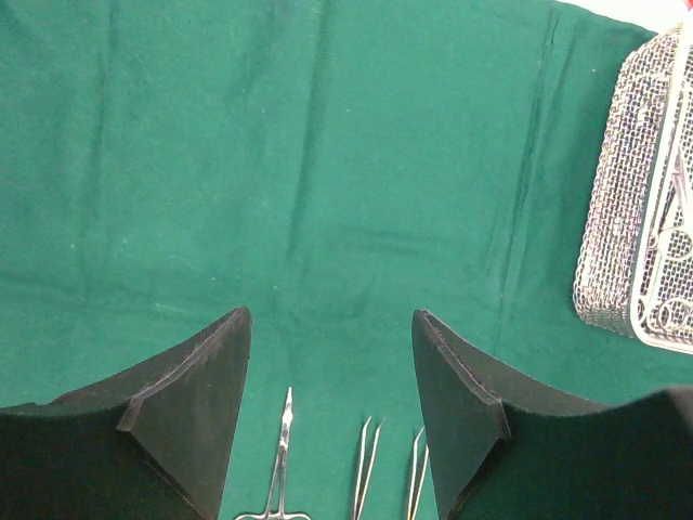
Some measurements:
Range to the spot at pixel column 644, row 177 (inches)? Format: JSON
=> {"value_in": 12.1}
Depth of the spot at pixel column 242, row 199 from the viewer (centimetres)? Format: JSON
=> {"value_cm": 29.5}
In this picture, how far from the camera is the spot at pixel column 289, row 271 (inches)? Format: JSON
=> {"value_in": 12.0}
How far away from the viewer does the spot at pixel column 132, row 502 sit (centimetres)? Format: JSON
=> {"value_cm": 7.0}
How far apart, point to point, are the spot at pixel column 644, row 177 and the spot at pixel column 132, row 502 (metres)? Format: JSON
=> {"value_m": 0.361}
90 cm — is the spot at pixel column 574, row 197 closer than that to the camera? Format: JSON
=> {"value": true}
